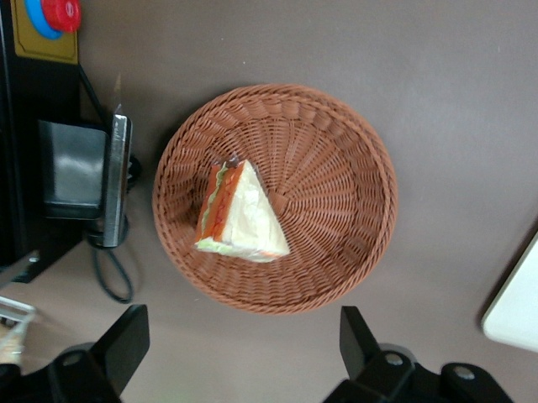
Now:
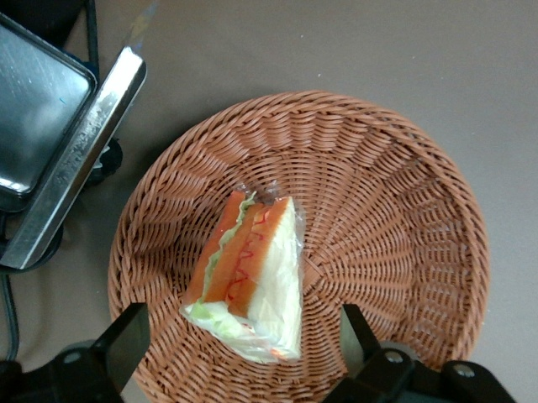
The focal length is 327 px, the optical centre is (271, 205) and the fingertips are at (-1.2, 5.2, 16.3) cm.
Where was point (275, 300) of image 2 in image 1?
[247, 226]
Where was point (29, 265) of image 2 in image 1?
[118, 243]
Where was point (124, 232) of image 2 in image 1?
[158, 211]
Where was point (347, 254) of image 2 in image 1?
[300, 182]
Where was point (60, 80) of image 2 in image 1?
[89, 136]
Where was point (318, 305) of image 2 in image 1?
[292, 218]
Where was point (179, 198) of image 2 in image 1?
[182, 180]
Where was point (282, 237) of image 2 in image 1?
[241, 190]
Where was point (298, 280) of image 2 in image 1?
[264, 209]
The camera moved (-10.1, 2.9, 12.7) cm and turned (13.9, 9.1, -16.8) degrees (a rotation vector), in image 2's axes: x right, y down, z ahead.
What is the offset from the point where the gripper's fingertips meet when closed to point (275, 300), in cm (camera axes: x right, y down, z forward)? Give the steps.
Same point in image 1: (247, 226)
Lens distortion: small
Corrected for the turn = (247, 226) rotated by (-13.9, -9.1, 16.8) degrees = (174, 293)
Parallax in x = 174 - 275 = -101 px
Pixels from centre = 174 - 271 = -97 px
Depth = (focal length * move right - pixels from centre * move ahead) / parallax = (327 * (-10.1) - (-97) * 12.7) / (-101) = (-3302.7 - (-1231.9)) / (-101) = -2070.8 / (-101) = 20.5 cm
Right of the camera = (x - centre x) * depth / focal length = (275 - 271) * 20.5 / 327 = 0.3 cm
Down from the camera = (y - centre y) * depth / focal length = (300 - 205) * 20.5 / 327 = 6.0 cm
Offset = (right, down, depth) - fingertips = (0.3, 6.0, 20.5) - (-1.2, 5.2, 16.3) = (1.5, 0.8, 4.2) cm
Between the fingers? no
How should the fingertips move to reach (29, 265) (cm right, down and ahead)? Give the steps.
Same point in image 1: (118, 243)
Lens distortion: small
Corrected for the turn = (118, 243) rotated by (-13.9, -9.1, 16.8) degrees = (23, 272)
Parallax in y = 272 - 265 = 7 px, too small to triangulate
Depth by eye ≈ 20.4 cm
Right of the camera = (x - centre x) * depth / focal length = (29 - 271) * 20.4 / 327 = -15.1 cm
Down from the camera = (y - centre y) * depth / focal length = (265 - 205) * 20.4 / 327 = 3.7 cm
Offset = (right, down, depth) - fingertips = (-15.1, 3.7, 20.4) - (-1.2, 5.2, 16.3) = (-13.9, -1.5, 4.1) cm
Between the fingers? no
